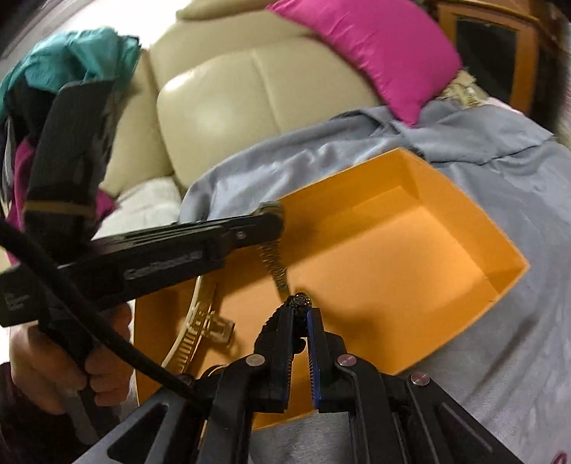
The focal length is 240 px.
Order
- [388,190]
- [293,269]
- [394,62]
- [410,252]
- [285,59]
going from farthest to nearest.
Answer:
[285,59] → [394,62] → [388,190] → [293,269] → [410,252]

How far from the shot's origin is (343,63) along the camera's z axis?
15.70 inches

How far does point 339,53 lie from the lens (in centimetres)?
39.6

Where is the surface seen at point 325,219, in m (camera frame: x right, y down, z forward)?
(0.049, -0.016, 0.284)

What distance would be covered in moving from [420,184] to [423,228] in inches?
2.10

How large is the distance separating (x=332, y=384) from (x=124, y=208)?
1.755 feet

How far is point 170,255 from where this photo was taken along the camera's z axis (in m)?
0.075

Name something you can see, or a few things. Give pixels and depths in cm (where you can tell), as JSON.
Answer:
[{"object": "black beaded bracelet", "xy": [299, 301]}, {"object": "orange box", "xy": [409, 250], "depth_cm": 22.1}, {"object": "clear clip", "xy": [212, 327]}]

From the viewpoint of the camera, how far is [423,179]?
23.6 centimetres

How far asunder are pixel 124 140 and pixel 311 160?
18.57 inches

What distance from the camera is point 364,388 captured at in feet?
0.185

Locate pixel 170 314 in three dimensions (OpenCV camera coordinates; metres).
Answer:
(-0.147, 0.101, 0.262)

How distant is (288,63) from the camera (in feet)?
1.291

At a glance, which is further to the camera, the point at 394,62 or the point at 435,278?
the point at 394,62

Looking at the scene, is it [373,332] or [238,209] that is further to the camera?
[238,209]

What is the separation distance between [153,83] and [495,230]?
32.91 inches

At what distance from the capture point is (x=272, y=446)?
0.141m

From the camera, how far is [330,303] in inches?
8.32
